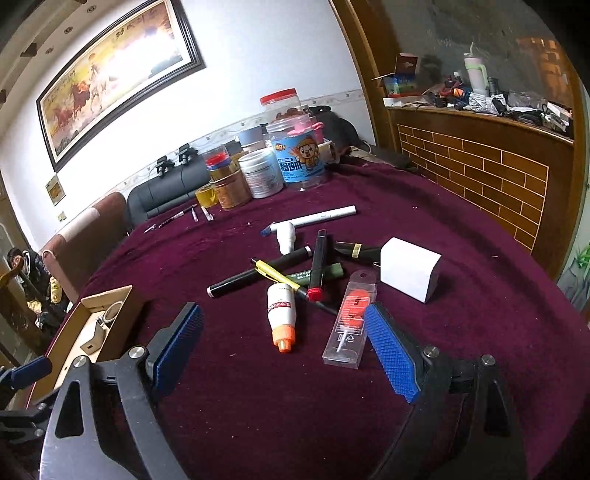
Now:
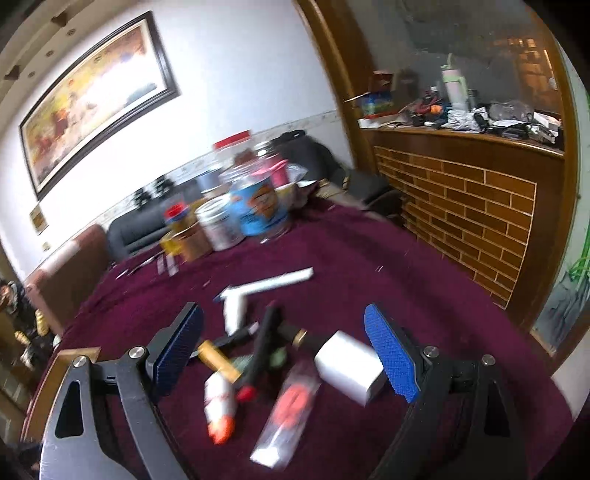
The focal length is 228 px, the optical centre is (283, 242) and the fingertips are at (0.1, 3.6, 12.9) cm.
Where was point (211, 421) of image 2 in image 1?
[274, 328]
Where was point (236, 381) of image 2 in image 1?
[297, 290]
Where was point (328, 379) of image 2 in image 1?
[388, 281]
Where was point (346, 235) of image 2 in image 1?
[383, 183]
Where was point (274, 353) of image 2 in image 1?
[333, 265]
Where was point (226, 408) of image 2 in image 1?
[289, 316]
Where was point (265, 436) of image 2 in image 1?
[333, 339]
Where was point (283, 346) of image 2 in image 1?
[337, 263]
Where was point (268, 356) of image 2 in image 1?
[328, 266]
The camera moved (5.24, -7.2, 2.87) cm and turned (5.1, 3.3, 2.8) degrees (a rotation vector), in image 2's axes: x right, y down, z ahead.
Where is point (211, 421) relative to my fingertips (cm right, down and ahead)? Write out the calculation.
Same point in image 1: (274, 328)
Lens distortion: too large to triangulate
Estimated depth ≈ 15.8 cm
Right of the camera ≈ -6.8 cm
Down from the camera ≈ 16.9 cm
From the fingertips = (right, down, depth) - fingertips = (-6.8, 16.9, 15.8) - (0.1, 3.6, 12.9) = (-6.9, 13.3, 2.9) cm
Between the fingers? no
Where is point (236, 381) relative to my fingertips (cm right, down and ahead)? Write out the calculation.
Same point in image 1: (297, 290)
Lens distortion: too large to triangulate
Estimated depth ≈ 19.4 cm
Right of the camera ≈ -4.7 cm
Down from the camera ≈ 13.9 cm
From the fingertips = (right, down, depth) - fingertips = (-4.7, 13.9, 19.4) - (0.1, 3.6, 12.9) = (-4.8, 10.3, 6.5) cm
Between the fingers? no
